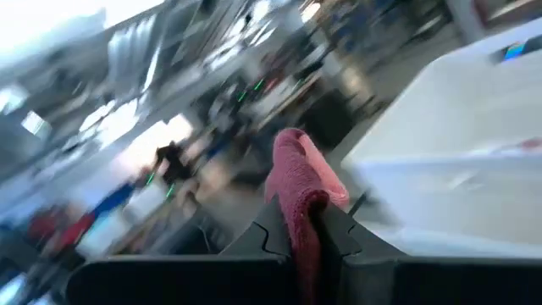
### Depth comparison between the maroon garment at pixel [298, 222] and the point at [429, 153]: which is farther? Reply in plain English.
That would be the point at [429, 153].

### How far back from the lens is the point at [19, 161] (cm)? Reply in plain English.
340 cm from the camera.

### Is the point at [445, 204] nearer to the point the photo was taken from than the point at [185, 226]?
Yep.

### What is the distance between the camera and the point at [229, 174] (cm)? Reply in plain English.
421 cm from the camera.

